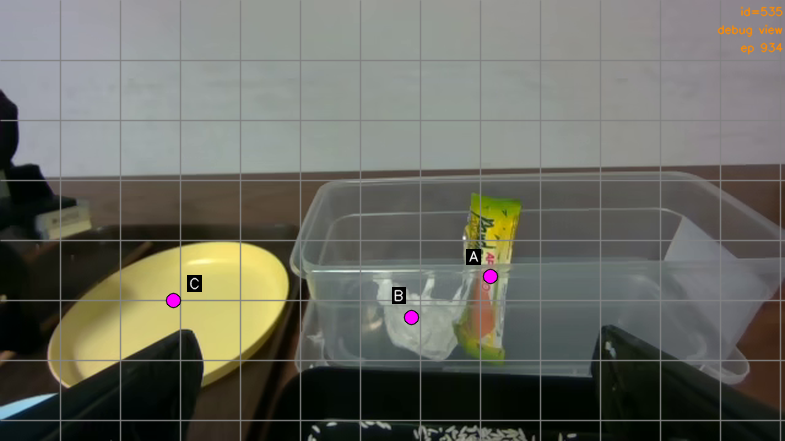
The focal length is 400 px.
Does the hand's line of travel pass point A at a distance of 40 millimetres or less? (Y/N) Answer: N
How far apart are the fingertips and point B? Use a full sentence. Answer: The gap from the gripper tips to point B is around 171 millimetres.
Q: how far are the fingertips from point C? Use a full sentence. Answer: From the fingertips, the distance to point C comes to 341 millimetres.
